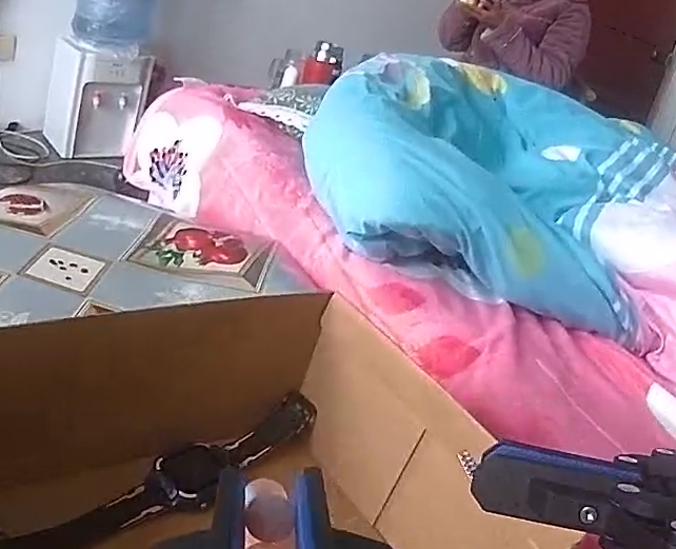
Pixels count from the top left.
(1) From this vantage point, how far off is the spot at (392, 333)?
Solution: about 58.4 centimetres
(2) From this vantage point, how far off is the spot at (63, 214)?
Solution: about 63.1 centimetres
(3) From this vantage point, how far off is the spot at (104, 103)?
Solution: about 191.3 centimetres
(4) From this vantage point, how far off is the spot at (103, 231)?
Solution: about 62.0 centimetres
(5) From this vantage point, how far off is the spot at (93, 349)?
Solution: about 31.6 centimetres
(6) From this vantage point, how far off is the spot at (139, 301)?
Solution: about 53.1 centimetres
